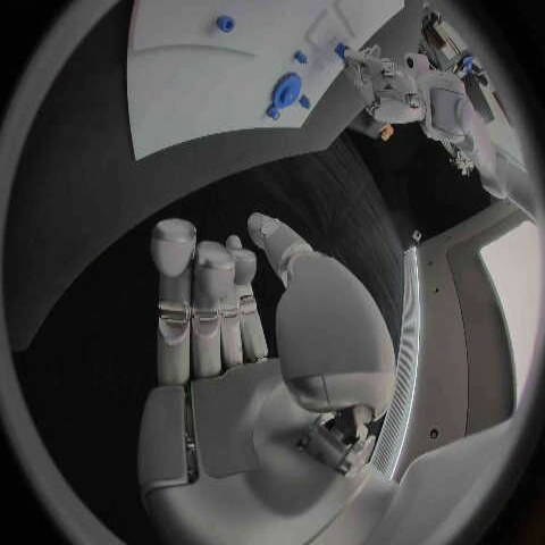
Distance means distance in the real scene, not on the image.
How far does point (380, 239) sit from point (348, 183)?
2.469 ft

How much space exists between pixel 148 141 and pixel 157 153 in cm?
3.2

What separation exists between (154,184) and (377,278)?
180.8 centimetres

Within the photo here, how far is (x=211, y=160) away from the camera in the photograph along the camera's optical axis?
9.78 inches

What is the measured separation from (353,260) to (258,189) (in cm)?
91.4

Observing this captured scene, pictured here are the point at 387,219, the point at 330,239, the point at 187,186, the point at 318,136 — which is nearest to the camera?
the point at 187,186

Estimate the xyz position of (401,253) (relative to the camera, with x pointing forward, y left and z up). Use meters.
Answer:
(2.120, -2.387, 0.256)

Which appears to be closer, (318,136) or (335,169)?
(318,136)

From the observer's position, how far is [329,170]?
1281 mm

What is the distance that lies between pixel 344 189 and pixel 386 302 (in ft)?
3.70

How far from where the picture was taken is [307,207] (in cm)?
100.3

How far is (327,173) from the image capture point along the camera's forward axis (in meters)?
1.25

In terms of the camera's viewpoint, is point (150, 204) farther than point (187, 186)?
No

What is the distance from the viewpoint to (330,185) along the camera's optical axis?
1.23 m

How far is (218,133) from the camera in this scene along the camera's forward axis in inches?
8.05

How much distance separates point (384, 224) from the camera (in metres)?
1.83

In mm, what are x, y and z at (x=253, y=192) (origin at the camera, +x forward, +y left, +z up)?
(812, 81, 356)

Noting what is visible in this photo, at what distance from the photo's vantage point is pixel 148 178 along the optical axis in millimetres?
167

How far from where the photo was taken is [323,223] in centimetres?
106.0

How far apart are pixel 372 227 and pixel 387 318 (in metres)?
0.87

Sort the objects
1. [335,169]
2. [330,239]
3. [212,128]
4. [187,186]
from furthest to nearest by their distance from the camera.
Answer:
[335,169] > [330,239] > [187,186] > [212,128]

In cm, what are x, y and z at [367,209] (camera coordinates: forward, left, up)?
(156.9, -120.0, 60.4)

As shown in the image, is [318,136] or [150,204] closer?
[150,204]
